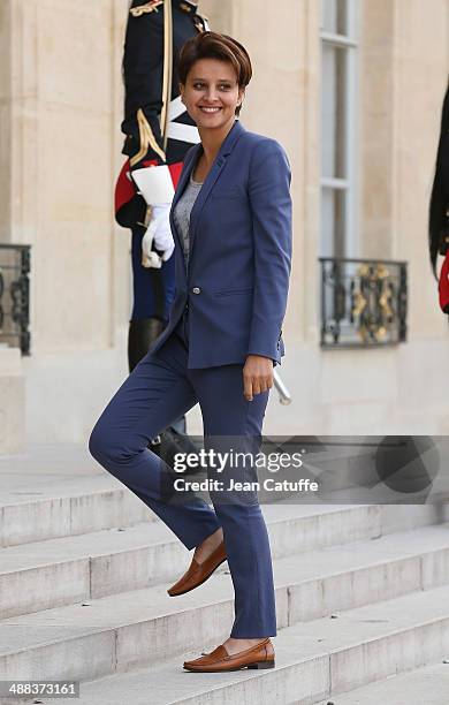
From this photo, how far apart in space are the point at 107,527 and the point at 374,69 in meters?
11.5

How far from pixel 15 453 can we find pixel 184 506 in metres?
5.57

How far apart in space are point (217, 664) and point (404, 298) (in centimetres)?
1395

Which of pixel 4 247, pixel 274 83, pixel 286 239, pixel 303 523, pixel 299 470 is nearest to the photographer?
pixel 286 239

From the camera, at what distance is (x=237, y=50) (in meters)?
7.71

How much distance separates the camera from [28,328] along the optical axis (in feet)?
50.5

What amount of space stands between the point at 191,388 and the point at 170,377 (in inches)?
2.9

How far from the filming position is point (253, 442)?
7.69 metres

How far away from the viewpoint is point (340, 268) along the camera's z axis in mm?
20852

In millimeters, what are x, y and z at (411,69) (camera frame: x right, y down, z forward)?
(1462, -2208, 21829)

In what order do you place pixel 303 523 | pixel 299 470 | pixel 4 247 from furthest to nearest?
pixel 4 247
pixel 303 523
pixel 299 470

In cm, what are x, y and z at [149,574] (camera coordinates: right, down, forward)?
(-26, 77, 975)

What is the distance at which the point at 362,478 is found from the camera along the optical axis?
1268cm

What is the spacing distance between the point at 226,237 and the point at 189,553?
2692 millimetres

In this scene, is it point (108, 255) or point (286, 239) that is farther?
point (108, 255)

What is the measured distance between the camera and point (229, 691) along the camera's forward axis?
7818 millimetres

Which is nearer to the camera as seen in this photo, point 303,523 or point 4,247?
point 303,523

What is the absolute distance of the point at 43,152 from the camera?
15587 mm

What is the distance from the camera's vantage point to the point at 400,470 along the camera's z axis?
13214mm

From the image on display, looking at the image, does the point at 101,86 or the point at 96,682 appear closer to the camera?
the point at 96,682

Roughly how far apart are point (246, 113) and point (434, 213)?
893 cm

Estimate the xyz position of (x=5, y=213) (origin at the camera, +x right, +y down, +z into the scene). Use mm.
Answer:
(-1206, -763, 15364)

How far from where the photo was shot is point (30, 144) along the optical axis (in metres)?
15.4
